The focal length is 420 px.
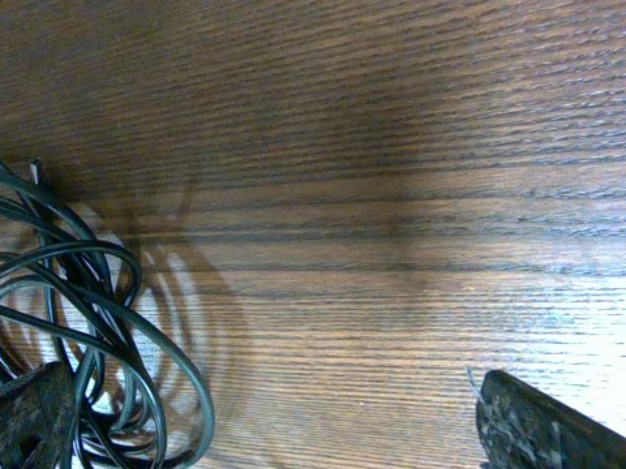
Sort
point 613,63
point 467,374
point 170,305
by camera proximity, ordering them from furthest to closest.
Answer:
point 170,305 → point 467,374 → point 613,63

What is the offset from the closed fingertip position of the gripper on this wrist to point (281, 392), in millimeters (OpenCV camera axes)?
(-4, 21, 54)

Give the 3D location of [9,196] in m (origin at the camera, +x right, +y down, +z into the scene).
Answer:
(-0.121, -0.015, 0.159)

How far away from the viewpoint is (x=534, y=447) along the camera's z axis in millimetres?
78

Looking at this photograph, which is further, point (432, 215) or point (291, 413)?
point (291, 413)

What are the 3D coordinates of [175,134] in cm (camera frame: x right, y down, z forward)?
(-4.5, -3.3, 13.5)

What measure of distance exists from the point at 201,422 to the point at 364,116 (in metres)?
0.128

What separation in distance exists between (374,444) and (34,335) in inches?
5.81

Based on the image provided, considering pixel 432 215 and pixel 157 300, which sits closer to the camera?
pixel 432 215

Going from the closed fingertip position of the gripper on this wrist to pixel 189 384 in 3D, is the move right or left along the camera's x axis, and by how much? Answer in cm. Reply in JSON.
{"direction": "left", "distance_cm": 3.9}

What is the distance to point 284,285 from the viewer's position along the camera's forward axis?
0.138 metres

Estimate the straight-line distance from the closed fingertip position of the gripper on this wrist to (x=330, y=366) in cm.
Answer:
4.9

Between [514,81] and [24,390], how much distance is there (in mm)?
128

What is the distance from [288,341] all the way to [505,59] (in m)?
0.103

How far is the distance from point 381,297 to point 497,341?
0.113 feet

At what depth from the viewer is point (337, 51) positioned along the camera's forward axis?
11.7 cm

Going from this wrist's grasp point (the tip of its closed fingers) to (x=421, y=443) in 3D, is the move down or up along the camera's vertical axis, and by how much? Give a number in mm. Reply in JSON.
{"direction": "down", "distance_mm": 33}

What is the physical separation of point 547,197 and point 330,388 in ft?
0.286

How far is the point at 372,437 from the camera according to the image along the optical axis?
5.65 inches

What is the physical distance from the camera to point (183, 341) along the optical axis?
0.154 metres

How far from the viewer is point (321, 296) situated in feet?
0.445

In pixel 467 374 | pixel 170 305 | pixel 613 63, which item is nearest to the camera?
pixel 613 63

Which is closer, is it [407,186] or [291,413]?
[407,186]

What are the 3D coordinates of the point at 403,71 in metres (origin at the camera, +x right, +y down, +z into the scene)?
(0.024, -0.044, 0.114)

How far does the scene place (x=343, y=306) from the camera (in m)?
0.135

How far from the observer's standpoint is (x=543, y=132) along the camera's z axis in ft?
0.361

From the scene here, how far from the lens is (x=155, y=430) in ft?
0.502
